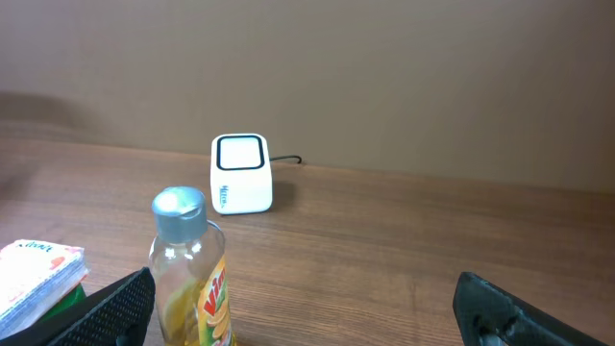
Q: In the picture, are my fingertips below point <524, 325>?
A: No.
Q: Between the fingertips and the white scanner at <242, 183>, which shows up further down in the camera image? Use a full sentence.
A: The fingertips are further down in the camera image.
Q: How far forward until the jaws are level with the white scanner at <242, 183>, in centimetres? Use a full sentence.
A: Projected onto the approach axis, the distance from the fingertips to the white scanner at <242, 183> comes to 33.3 centimetres.
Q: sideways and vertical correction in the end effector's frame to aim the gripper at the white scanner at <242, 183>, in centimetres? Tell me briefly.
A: It's 9.2 centimetres to the left and 13.1 centimetres down.
